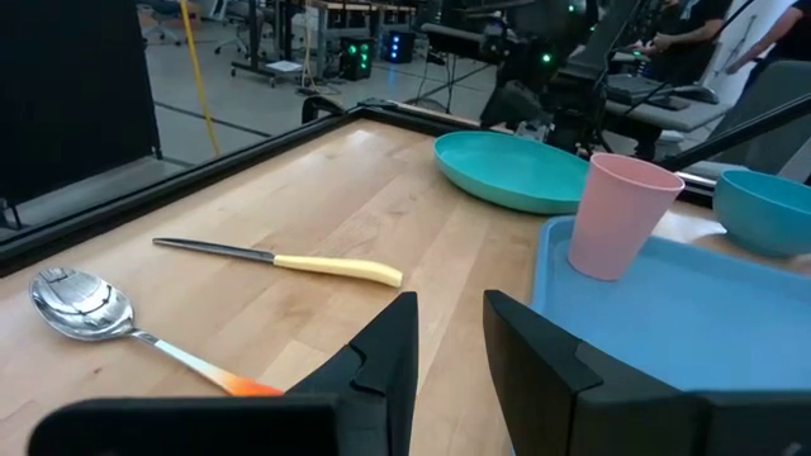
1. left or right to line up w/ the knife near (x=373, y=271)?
left
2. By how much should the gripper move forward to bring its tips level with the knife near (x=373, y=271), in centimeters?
21.7 cm
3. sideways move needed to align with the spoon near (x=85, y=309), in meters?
0.213 m left
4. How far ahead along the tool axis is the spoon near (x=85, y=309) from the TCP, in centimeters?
12.5 cm
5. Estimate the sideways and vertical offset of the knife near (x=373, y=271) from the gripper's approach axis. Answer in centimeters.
4.1 cm left, 9.4 cm down
